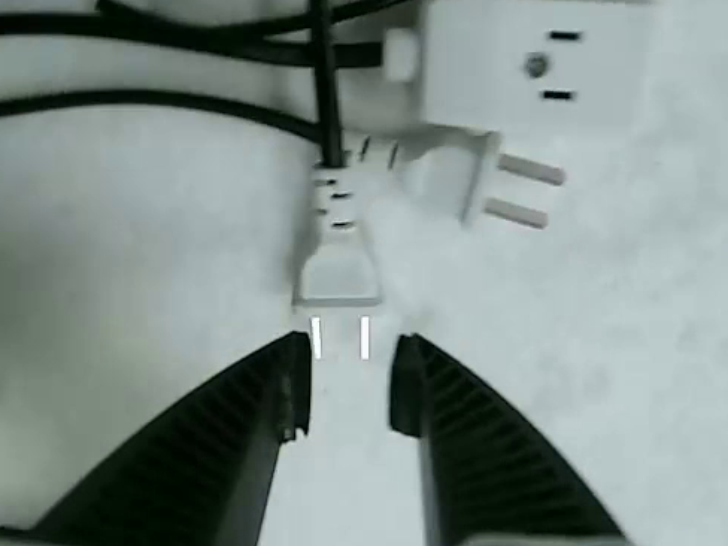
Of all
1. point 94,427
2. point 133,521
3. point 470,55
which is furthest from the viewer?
point 94,427

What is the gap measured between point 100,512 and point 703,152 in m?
0.160

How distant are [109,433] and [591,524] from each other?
0.146m

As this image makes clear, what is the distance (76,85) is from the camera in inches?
6.17

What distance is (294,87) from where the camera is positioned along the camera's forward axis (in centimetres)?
16.0

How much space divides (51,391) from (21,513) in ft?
0.143

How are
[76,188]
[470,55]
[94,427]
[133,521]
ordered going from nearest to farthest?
[133,521]
[470,55]
[76,188]
[94,427]

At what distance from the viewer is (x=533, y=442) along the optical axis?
0.333ft

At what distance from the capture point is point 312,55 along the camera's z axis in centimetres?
14.6

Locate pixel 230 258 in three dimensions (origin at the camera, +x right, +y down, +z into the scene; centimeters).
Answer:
(-3.5, -0.4, 17.4)

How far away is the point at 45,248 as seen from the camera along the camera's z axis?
0.557 feet

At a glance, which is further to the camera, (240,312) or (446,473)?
(240,312)

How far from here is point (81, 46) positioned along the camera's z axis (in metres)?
0.154

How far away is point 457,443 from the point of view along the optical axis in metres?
0.101

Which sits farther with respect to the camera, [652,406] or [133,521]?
[652,406]

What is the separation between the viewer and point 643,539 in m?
0.216

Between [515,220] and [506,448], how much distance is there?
0.251 ft

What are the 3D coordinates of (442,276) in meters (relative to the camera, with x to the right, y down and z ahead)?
(0.021, 0.001, 0.180)

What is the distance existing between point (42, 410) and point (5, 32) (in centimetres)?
10.0

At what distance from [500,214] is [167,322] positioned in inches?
3.60

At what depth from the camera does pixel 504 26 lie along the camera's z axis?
0.140 m

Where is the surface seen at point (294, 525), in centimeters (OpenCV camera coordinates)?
(-2.1, 7.7, 20.6)

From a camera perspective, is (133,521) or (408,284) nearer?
(133,521)
